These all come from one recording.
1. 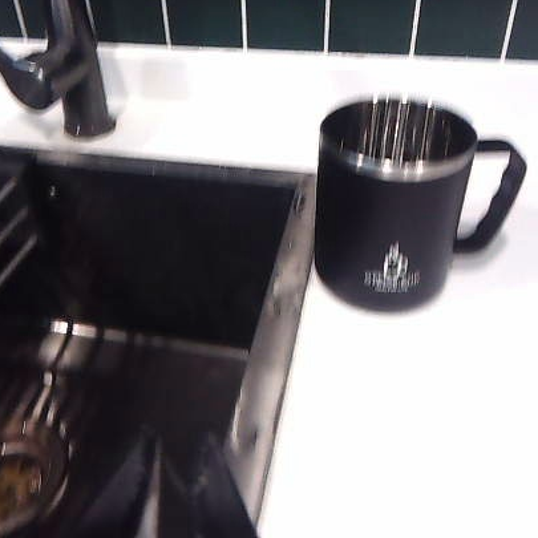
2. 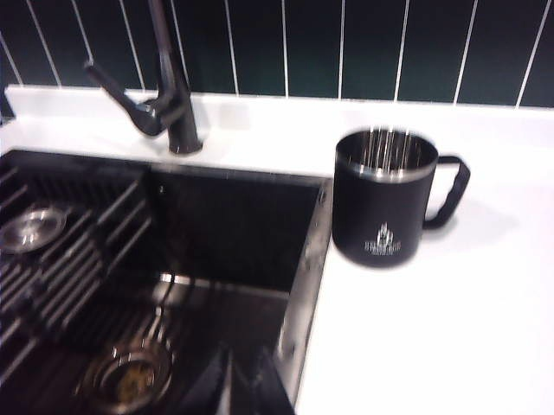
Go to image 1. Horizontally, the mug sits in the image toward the right.
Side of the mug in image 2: right.
